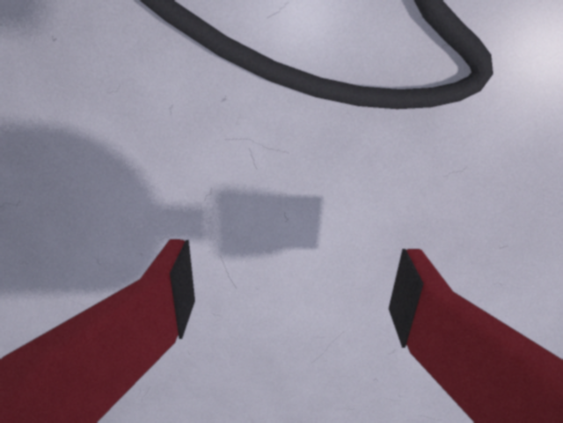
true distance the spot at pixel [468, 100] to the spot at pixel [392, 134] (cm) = 2.6
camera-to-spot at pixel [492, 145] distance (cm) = 12.5
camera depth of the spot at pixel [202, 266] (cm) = 15.2
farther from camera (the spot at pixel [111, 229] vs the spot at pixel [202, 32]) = spot at pixel [111, 229]
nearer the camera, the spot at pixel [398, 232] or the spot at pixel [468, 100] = spot at pixel [468, 100]
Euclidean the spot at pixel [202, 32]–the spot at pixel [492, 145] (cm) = 10.5
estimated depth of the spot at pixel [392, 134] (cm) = 12.4
